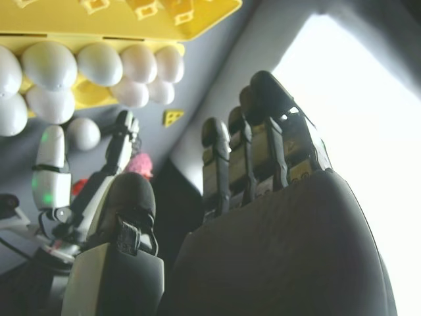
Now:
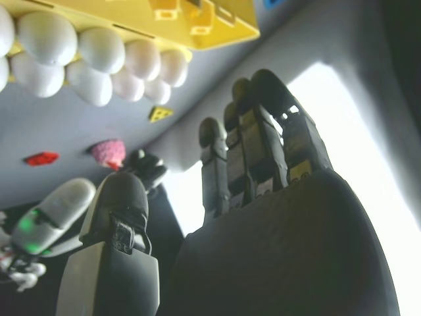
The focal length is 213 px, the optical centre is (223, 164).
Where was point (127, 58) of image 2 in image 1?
[125, 66]
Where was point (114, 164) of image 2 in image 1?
[144, 175]
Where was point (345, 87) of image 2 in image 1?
[350, 32]
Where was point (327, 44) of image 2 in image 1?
out of view
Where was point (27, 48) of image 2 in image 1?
[35, 81]
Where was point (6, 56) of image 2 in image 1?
[20, 93]
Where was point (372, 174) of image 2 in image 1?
[404, 116]
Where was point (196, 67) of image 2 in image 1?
[192, 60]
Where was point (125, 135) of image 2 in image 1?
[147, 145]
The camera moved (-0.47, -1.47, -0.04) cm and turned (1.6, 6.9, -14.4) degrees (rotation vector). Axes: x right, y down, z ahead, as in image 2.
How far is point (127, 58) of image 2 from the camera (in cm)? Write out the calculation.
Match in image 1: (125, 66)
Lens distortion: small
Without the rotation = (125, 66) rotated by (-1.6, -6.9, 14.4) degrees = (123, 42)
Parallax in y = 42 - 58 = -16 px
Pixels from centre = 42 - 164 = -122 px
Depth = (focal length × move down - pixels from centre × move ahead) / parallax = (213 × (-1.47) - (-122) × (-0.04)) / (-16) = (-313.11 - 4.88) / (-16) = -317.99 / (-16) = 19.9 cm
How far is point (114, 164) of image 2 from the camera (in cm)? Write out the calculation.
Match in image 1: (144, 175)
Lens distortion: small
Without the rotation = (144, 175) rotated by (-1.6, -6.9, 14.4) degrees = (112, 157)
Parallax in y = 157 - 164 = -7 px, too small to triangulate
Depth by eye ≈ 45.2 cm
